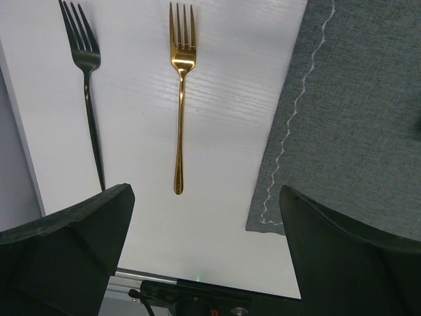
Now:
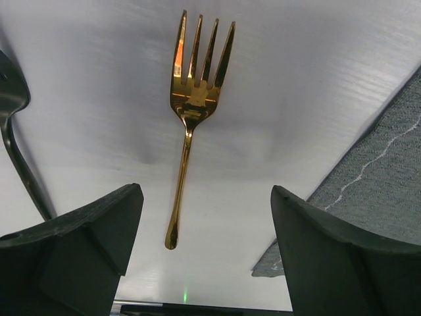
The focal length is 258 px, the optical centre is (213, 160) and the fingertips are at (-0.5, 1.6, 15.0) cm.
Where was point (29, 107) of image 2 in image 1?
[99, 69]
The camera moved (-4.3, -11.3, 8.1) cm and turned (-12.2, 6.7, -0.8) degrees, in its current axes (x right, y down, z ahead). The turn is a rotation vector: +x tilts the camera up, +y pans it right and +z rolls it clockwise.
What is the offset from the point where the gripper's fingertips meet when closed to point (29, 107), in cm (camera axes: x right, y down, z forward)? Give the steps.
Same point in image 1: (99, 69)
Lens distortion: small
Corrected for the turn = (99, 69) rotated by (12.2, -6.7, 0.8) degrees = (47, -10)
Parallax in y = -10 - 107 = -117 px
Pixels from centre = -10 - 160 = -170 px
Depth = (focal length * move down - pixels from centre * move ahead) / parallax = (258 * (-11.3) - (-170) * 8.1) / (-117) = (-2915.4 - (-1377)) / (-117) = -1538.4 / (-117) = 13.1 cm
Right of the camera = (x - centre x) * depth / focal length = (29 - 213) * 13.1 / 258 = -9.3 cm
Down from the camera = (y - centre y) * depth / focal length = (107 - 160) * 13.1 / 258 = -2.7 cm
Offset = (right, down, depth) - fingertips = (-9.3, -2.7, 13.1) - (-0.5, 1.6, 15.0) = (-8.8, -4.3, -1.9) cm
Between the fingers? no
